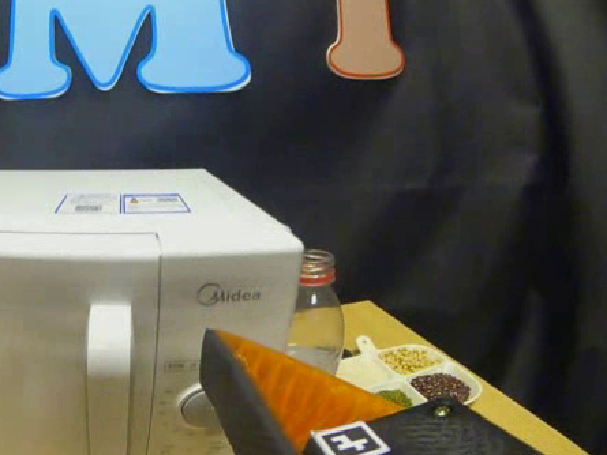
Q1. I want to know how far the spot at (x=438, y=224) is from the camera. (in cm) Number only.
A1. 67.6

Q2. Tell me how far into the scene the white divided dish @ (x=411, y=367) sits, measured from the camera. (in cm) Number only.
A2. 46.8

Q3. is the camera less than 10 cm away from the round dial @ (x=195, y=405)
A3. Nope

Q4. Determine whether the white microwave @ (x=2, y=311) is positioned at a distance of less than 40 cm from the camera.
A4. Yep

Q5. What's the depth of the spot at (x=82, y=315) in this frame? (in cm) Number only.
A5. 17.3

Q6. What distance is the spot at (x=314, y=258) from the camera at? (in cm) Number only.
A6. 25.1

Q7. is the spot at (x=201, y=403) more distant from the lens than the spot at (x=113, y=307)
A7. Yep

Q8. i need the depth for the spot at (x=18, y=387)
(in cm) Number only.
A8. 17.6

